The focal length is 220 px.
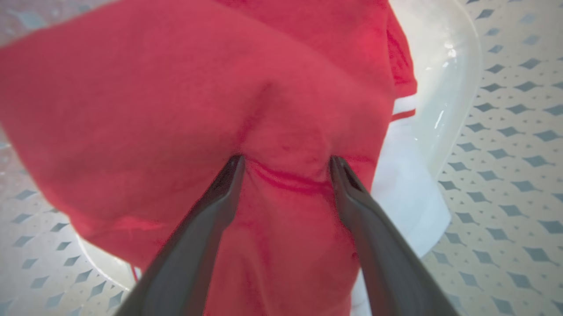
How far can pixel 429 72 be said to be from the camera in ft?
0.464

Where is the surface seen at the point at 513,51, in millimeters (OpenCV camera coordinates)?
(134, -58, 116)

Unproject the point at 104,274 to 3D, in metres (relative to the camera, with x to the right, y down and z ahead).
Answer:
(-0.101, 0.070, 0.118)

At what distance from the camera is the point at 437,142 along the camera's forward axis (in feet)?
0.485

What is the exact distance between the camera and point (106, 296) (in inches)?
4.41

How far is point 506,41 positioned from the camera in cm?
11.8

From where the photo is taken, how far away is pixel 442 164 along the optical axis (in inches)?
5.77

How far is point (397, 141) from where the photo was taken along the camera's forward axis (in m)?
0.139

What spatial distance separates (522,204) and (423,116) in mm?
71

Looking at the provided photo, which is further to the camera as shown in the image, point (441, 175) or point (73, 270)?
point (441, 175)

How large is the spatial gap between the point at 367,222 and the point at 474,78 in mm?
139

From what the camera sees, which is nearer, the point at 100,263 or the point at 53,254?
the point at 53,254

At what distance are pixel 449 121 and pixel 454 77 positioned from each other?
0.097 feet

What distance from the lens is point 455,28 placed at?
13.1cm

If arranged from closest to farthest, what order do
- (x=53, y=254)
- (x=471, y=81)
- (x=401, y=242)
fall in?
1. (x=401, y=242)
2. (x=53, y=254)
3. (x=471, y=81)

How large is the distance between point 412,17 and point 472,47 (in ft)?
0.144

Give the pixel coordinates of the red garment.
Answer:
(176,101)

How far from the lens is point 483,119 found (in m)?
0.131
